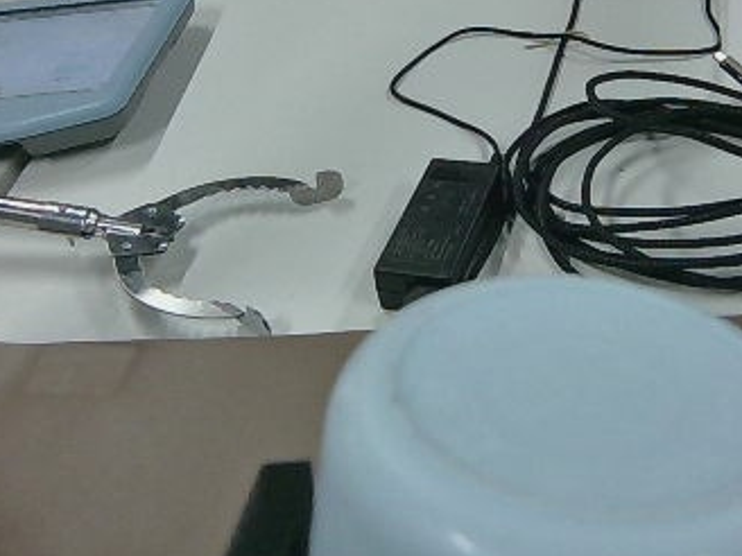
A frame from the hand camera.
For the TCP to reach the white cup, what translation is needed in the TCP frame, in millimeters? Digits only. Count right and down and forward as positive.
[0, -27, -50]
